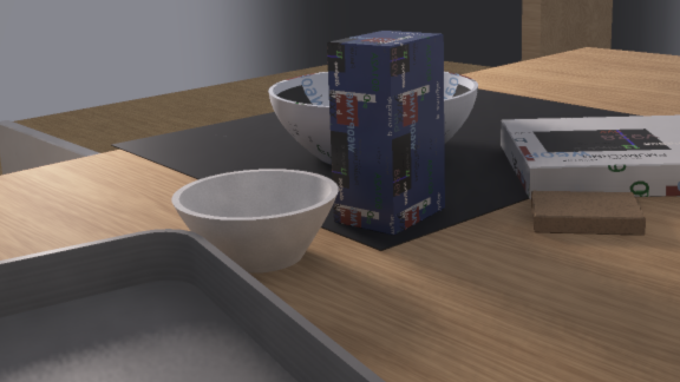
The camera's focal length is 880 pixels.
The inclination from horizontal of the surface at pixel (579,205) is 0 degrees.
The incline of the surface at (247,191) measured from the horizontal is 62 degrees.
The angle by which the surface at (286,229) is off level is 63 degrees.
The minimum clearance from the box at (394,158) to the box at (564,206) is 50 mm.
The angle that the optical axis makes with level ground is 18 degrees.
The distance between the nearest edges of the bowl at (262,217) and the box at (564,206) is 108 mm.
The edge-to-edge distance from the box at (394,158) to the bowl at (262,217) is 16 mm.
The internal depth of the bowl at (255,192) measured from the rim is 32 mm.
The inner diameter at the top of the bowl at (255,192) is 76 mm.
